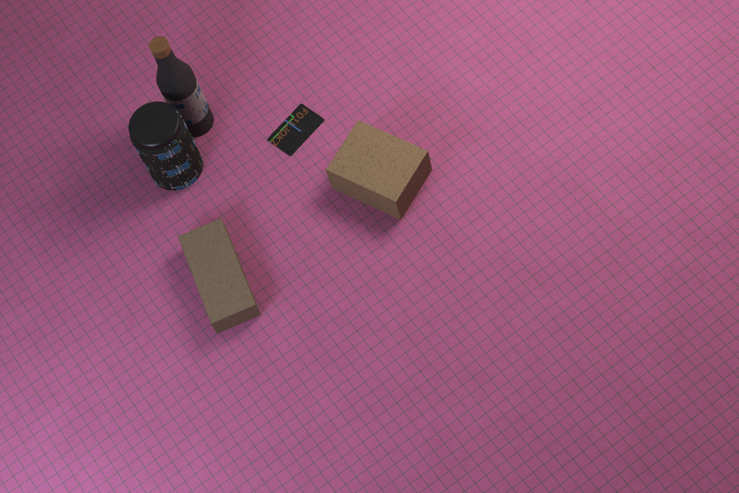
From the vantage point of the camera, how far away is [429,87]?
7.925ft

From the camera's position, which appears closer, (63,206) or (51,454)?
(51,454)

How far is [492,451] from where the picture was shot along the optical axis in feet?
6.99

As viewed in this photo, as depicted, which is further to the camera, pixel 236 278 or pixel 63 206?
pixel 63 206

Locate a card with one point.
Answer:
[295,129]

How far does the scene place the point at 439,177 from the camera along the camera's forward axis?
7.677 ft

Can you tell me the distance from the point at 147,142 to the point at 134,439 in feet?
1.49

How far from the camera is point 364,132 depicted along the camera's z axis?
232.3 centimetres

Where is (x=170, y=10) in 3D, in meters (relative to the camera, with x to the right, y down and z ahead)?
(-0.345, -0.409, 2.561)

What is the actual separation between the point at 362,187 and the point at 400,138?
0.14 meters

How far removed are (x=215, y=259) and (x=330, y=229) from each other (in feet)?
0.61

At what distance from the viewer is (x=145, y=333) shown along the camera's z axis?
2295 millimetres

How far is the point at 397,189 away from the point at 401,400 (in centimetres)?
32.7

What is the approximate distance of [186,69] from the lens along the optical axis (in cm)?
231.2

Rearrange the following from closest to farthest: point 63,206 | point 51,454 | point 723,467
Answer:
point 723,467 < point 51,454 < point 63,206

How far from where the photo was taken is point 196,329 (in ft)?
7.50

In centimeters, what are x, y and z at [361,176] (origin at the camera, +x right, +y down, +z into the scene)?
(-1.3, -10.8, 228.9)

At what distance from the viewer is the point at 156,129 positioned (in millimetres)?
2281
